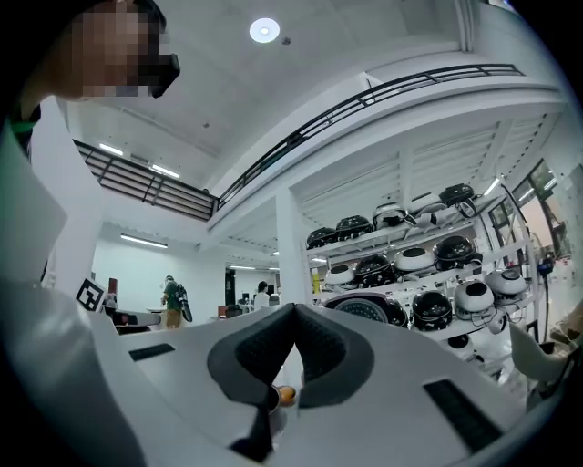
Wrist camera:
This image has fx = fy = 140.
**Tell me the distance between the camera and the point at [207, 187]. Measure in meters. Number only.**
4.64

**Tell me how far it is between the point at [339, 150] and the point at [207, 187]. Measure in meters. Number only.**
5.23

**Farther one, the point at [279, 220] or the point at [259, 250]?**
point at [259, 250]

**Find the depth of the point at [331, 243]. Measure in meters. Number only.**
1.23

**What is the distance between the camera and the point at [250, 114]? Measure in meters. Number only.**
2.76

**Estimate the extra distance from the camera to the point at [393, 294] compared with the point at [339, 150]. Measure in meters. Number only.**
3.26

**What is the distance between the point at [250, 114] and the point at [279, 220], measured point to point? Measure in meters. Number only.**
3.36

